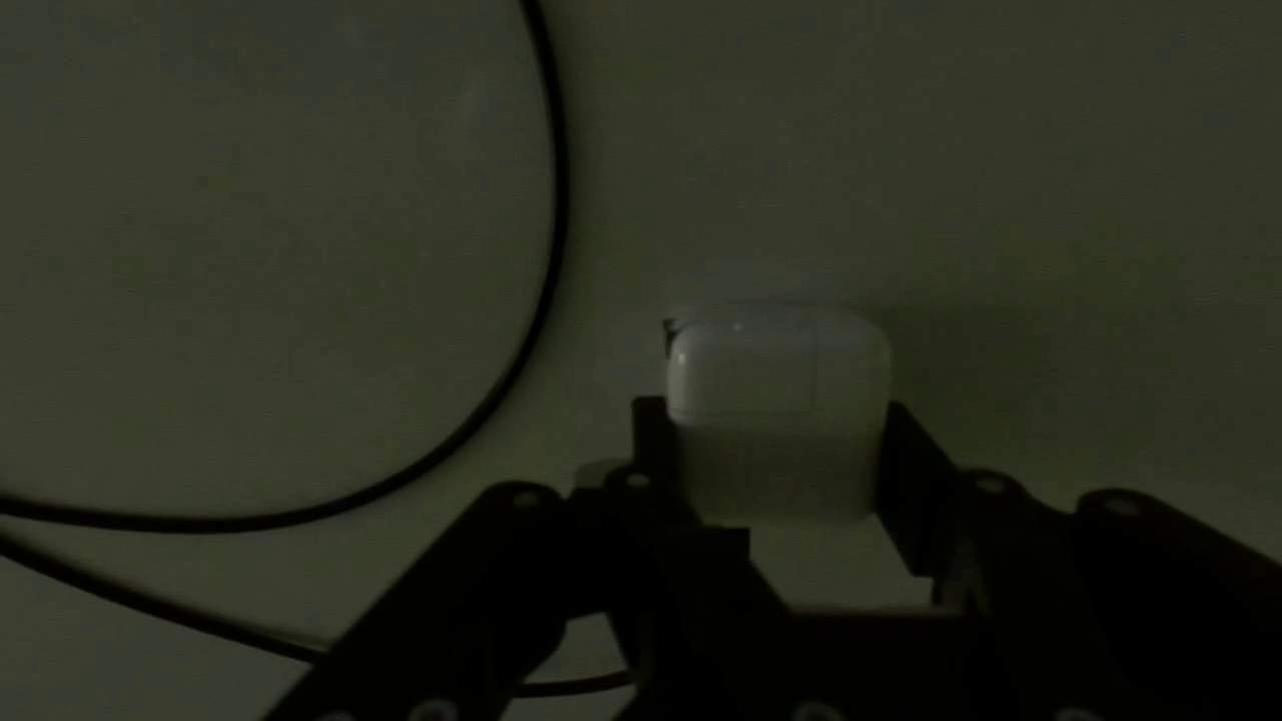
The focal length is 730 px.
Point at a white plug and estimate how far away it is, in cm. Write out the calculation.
Position in the image: (776, 367)
Edges: (779, 305), (779, 521)
Apparent span = 521 - 305 = 216 px
Actual span: about 4.6 cm
Depth = focal length * actual span / apparent span = 730 * 4.6 / 216 = 15.5 cm
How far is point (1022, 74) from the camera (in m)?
0.160
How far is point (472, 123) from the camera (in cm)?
16.0
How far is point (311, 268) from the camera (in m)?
0.171
